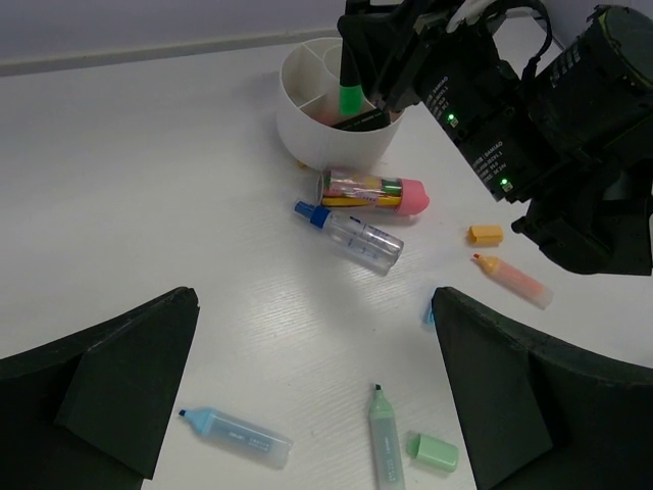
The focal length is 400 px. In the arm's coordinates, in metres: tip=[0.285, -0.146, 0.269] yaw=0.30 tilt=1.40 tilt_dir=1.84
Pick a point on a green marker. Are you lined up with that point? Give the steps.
Green marker: at (386, 448)
Where the gripper would land if lowered straight down: (274, 401)
Error right in the picture ≈ 0.102 m
Error up in the picture ≈ -0.040 m
Picture right, in the arm's axes = (cos(yaw), sin(yaw)) = (cos(0.30), sin(0.30)) = (0.955, 0.296)
Picture up, in the arm's axes = (-sin(yaw), cos(yaw)) = (-0.296, 0.955)
Move = error right × picture right + error up × picture up = 0.102 × (0.955, 0.296) + (-0.040) × (-0.296, 0.955) = (0.109, -0.008) m
Target = tip + move = (0.285, -0.146) + (0.109, -0.008) = (0.394, -0.154) m
Distance to move = √(0.109² + (-0.008)²) = 0.109 m
Lined up (within 0.02 m)? 0.109 ≥ 0.02, so no
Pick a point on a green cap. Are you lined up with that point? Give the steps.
Green cap: at (432, 451)
Where the gripper would land if lowered straight down: (274, 401)
Error right in the picture ≈ 0.145 m
Error up in the picture ≈ -0.043 m
Picture right, in the arm's axes = (cos(yaw), sin(yaw)) = (cos(0.30), sin(0.30)) = (0.955, 0.296)
Picture up, in the arm's axes = (-sin(yaw), cos(yaw)) = (-0.296, 0.955)
Move = error right × picture right + error up × picture up = 0.145 × (0.955, 0.296) + (-0.043) × (-0.296, 0.955) = (0.151, 0.002) m
Target = tip + move = (0.285, -0.146) + (0.151, 0.002) = (0.436, -0.144) m
Distance to move = √(0.151² + 0.002²) = 0.151 m
Lined up (within 0.02 m)? 0.151 ≥ 0.02, so no
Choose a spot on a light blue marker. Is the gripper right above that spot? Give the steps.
Light blue marker: at (266, 446)
Where the gripper would land if lowered straight down: (274, 401)
Error right in the picture ≈ -0.005 m
Error up in the picture ≈ -0.038 m
Picture right, in the arm's axes = (cos(yaw), sin(yaw)) = (cos(0.30), sin(0.30)) = (0.955, 0.296)
Picture up, in the arm's axes = (-sin(yaw), cos(yaw)) = (-0.296, 0.955)
Move = error right × picture right + error up × picture up = -0.005 × (0.955, 0.296) + (-0.038) × (-0.296, 0.955) = (0.006, -0.038) m
Target = tip + move = (0.285, -0.146) + (0.006, -0.038) = (0.291, -0.184) m
Distance to move = √(0.006² + (-0.038)²) = 0.038 m
Lined up (within 0.02 m)? 0.038 ≥ 0.02, so no
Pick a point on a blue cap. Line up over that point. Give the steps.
Blue cap: at (316, 213)
Where the gripper would land if lowered straight down: (274, 401)
Error right in the picture ≈ 0.033 m
Error up in the picture ≈ 0.194 m
Picture right, in the arm's axes = (cos(yaw), sin(yaw)) = (cos(0.30), sin(0.30)) = (0.955, 0.296)
Picture up, in the arm's axes = (-sin(yaw), cos(yaw)) = (-0.296, 0.955)
Move = error right × picture right + error up × picture up = 0.033 × (0.955, 0.296) + 0.194 × (-0.296, 0.955) = (-0.026, 0.195) m
Target = tip + move = (0.285, -0.146) + (-0.026, 0.195) = (0.259, 0.049) m
Distance to move = √((-0.026)² + 0.195²) = 0.197 m
Lined up before moving (within 0.02 m)? 0.197 ≥ 0.02, so no
